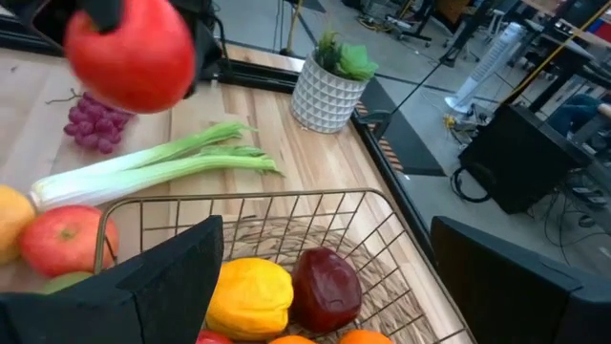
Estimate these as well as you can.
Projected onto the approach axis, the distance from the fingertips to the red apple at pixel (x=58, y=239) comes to 13.7 cm.
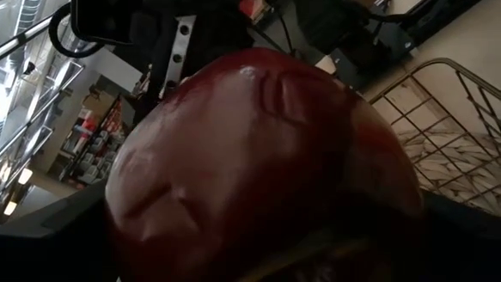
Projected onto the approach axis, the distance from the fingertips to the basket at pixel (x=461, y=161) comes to 17.2 cm.
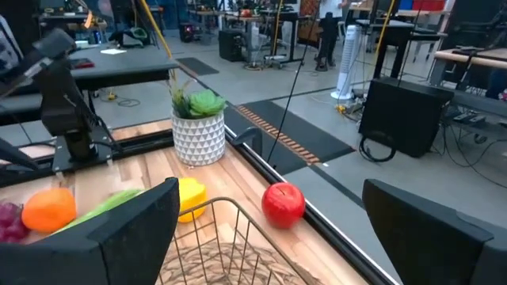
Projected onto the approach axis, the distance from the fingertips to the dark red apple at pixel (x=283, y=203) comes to 29.0 cm.
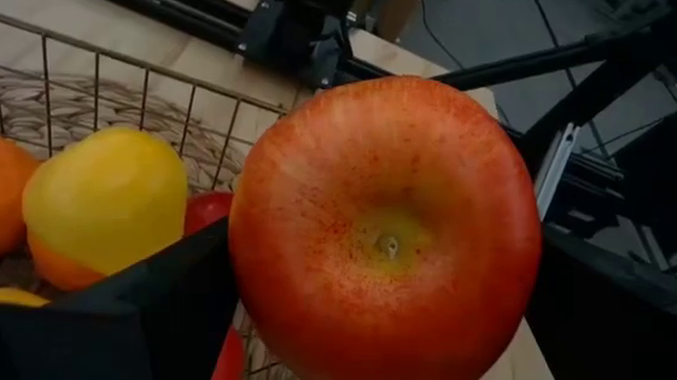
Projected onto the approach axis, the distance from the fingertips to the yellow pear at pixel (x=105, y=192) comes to 7.4 cm.
